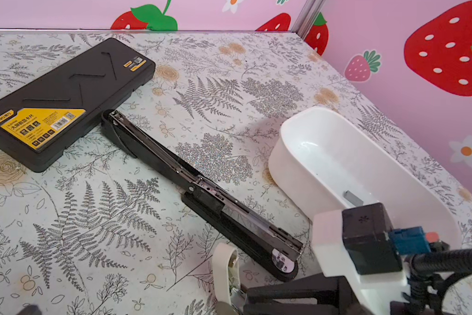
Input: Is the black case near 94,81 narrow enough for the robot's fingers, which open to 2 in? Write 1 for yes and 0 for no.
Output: 0
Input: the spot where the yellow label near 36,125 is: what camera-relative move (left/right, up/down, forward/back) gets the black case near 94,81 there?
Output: 1.5 in to the left, 2.4 in down, 3.1 in back
